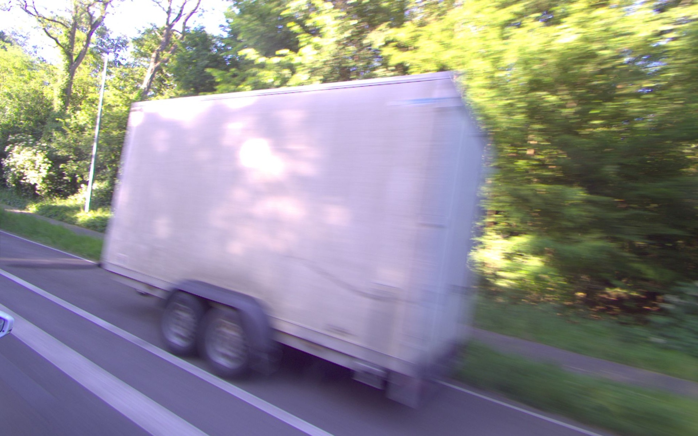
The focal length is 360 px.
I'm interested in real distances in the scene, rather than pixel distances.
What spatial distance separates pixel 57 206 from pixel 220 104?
23187mm

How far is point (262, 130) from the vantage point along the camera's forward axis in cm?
380

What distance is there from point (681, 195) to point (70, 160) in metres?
30.3

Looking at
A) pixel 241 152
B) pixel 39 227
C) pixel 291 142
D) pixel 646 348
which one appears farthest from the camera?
pixel 39 227

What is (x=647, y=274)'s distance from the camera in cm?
978

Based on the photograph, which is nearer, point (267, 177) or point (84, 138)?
point (267, 177)

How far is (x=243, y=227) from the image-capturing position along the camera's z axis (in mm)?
3741

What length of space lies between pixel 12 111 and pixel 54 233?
2358 centimetres

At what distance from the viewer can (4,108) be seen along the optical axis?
89.1 feet

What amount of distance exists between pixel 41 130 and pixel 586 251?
33294mm

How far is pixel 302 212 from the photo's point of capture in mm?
3387

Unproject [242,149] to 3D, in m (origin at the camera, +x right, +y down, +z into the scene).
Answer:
(-1.18, -0.83, 3.92)

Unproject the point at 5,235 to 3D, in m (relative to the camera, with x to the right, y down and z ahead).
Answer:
(-10.25, 0.23, 10.66)

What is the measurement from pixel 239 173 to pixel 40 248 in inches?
340

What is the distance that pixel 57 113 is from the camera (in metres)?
25.2

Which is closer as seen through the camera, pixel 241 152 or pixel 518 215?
pixel 241 152

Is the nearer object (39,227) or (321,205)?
(321,205)

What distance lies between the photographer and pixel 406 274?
2.80 metres

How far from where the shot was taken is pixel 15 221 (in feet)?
40.2

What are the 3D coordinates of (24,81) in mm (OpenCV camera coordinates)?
(-28892, -12513, 31831)

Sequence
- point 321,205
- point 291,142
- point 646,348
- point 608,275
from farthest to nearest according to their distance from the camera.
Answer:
point 608,275 > point 646,348 > point 291,142 > point 321,205

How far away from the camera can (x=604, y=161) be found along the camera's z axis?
311 inches

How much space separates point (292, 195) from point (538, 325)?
6.71 metres
